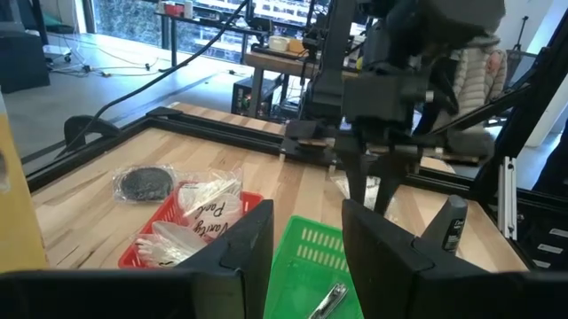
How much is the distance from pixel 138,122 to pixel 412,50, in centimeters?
about 56.8 centimeters

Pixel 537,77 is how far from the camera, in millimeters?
about 472 millimeters

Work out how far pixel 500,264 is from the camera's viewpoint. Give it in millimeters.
about 427 millimeters

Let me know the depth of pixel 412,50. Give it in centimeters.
about 24.8 centimeters

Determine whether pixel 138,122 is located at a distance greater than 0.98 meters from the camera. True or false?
false

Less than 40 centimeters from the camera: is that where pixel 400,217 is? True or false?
false

